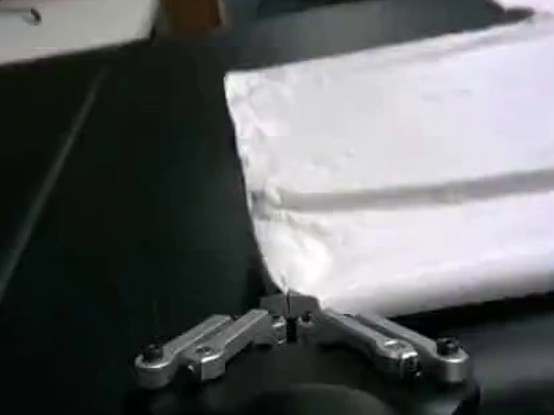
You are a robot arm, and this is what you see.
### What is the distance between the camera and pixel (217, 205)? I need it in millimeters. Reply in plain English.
In this image, the depth of pixel (217, 205) is roughly 343 millimeters.

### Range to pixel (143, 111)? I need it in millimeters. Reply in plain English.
The z-distance from the camera to pixel (143, 111) is 479 millimeters.

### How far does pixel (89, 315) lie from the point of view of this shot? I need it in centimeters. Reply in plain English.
In this image, the depth of pixel (89, 315) is roughly 27.6 centimeters.

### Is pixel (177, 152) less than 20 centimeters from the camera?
No.

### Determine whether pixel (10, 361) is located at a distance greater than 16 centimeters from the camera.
Yes.

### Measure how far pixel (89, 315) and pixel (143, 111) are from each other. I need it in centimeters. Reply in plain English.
The distance separating pixel (89, 315) and pixel (143, 111) is roughly 26.8 centimeters.

